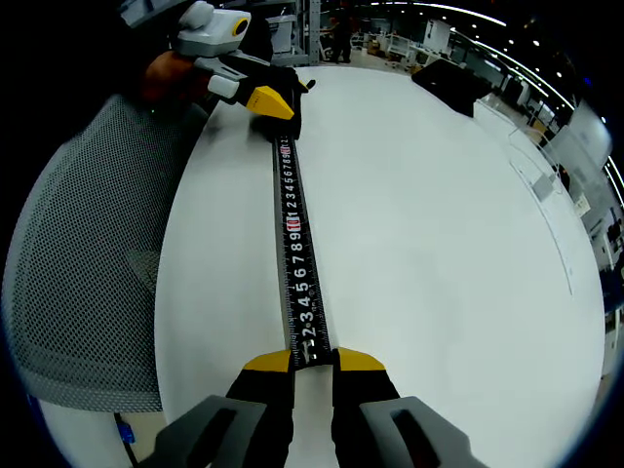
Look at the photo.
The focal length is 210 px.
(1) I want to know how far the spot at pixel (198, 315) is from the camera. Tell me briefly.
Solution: I'd say 13.6 centimetres.
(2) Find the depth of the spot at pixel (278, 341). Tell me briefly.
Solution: Roughly 13.0 centimetres from the viewpoint.
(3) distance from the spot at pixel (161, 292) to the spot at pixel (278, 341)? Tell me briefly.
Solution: ~11.2 centimetres
